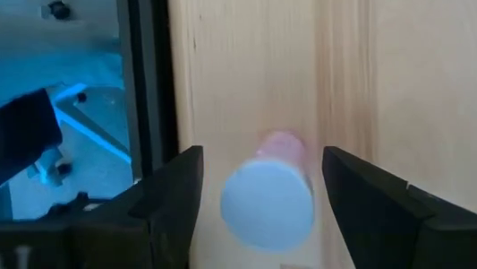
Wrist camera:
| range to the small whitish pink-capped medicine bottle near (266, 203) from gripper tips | 2.8 cm. |
